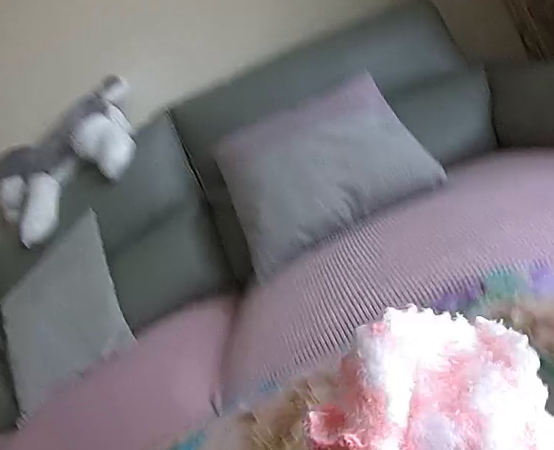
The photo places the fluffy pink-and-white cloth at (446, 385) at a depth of 10.1 centimeters.
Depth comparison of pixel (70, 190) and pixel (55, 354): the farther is pixel (70, 190).
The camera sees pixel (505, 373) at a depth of 10.0 centimeters.
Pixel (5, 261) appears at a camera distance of 120.2 centimeters.
